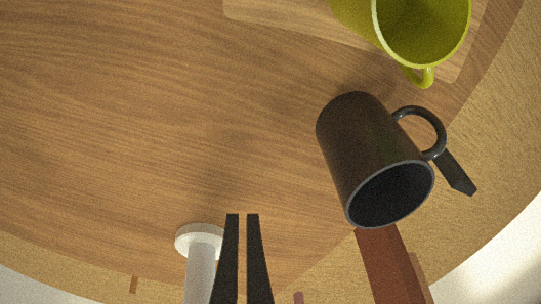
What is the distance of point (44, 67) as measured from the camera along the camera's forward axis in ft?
0.624

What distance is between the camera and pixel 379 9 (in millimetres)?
200

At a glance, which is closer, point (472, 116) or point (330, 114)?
point (330, 114)

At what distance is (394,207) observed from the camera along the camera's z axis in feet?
0.767

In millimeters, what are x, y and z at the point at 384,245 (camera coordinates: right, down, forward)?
(638, 504, 1285)

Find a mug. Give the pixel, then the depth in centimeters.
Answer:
[372, 149], 19.1 centimeters

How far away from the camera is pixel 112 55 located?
202 mm

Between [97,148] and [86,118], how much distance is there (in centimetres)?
4.4

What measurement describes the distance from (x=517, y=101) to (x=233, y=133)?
2268 mm

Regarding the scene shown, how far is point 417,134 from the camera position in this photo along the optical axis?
0.303 metres

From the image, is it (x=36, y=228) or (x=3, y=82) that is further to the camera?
(x=36, y=228)

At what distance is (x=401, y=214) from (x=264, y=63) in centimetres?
19.1

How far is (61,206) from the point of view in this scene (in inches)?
12.69

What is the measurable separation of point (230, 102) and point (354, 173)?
13.6 centimetres

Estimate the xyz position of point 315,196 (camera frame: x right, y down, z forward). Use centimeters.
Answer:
(6.2, 6.0, 35.4)

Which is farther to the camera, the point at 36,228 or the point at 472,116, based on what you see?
the point at 472,116

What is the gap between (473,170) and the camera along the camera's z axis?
1.766 m

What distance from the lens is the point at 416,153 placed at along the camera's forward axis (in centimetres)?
18.3
